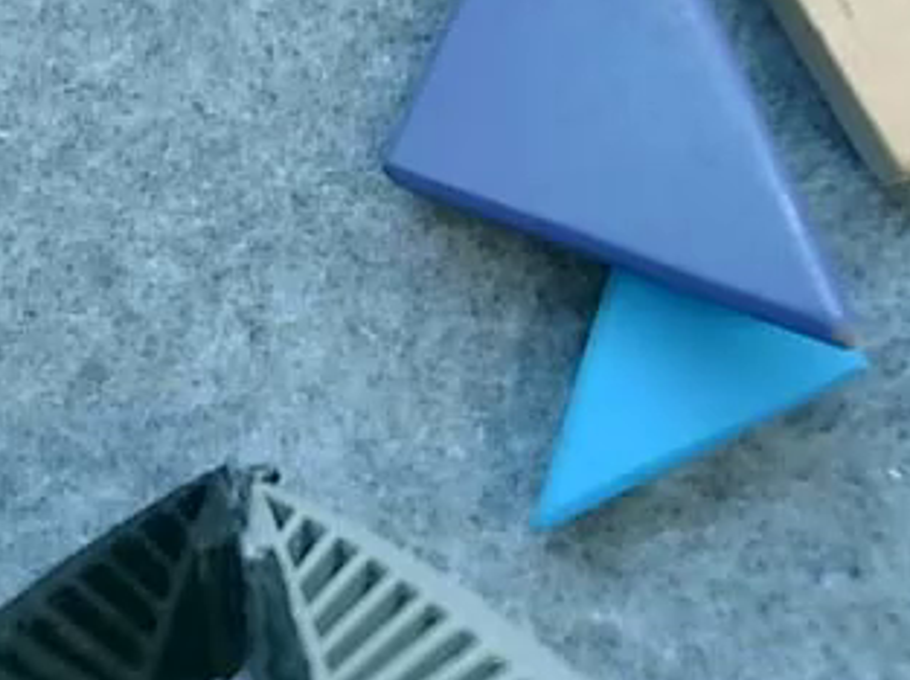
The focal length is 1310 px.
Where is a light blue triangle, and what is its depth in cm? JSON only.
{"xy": [678, 370], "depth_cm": 12.1}
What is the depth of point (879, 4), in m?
0.122
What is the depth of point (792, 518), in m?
0.128
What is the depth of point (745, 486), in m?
0.129
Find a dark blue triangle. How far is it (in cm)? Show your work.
Position in the image: (582, 114)
Edge pixels: (401, 185), (724, 39)
Apparent size = √((724 - 401)² + (185 - 39)²) = 354 px
Real size ≈ 3.2 cm
Distance = focal length × real size / apparent size = 1310 × 3.2 / 354 = 11.8 cm
